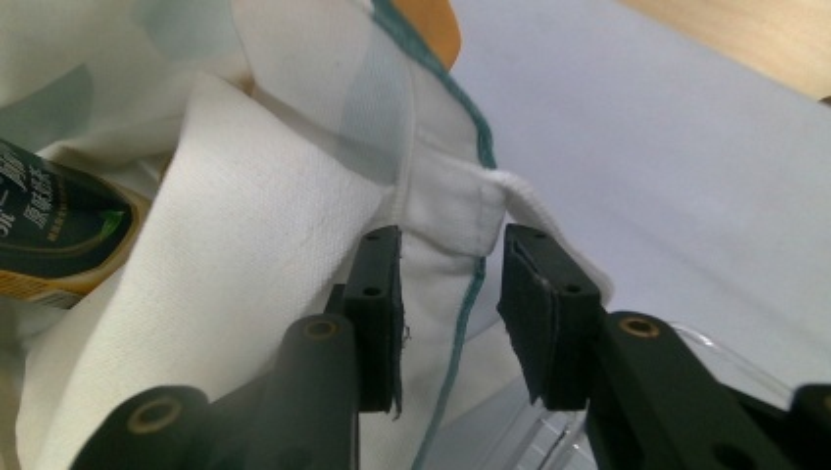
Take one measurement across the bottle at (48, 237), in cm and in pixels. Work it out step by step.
True size ≈ 5.1 cm
Edges: (24, 297), (76, 170)
Size in the image = √((76 − 24)² + (297 − 170)²) = 137 px
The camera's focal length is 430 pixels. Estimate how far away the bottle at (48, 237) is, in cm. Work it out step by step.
Distance = focal length × true size / size in the image = 430 × 5.1 / 137 = 16.0 cm
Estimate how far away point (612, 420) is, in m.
0.067
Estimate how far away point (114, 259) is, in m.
0.175
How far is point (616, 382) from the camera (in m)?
0.064
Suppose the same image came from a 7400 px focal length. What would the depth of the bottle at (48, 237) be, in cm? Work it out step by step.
Distance = focal length × true size / size in the image = 7400 × 5.1 / 137 = 275.5 cm
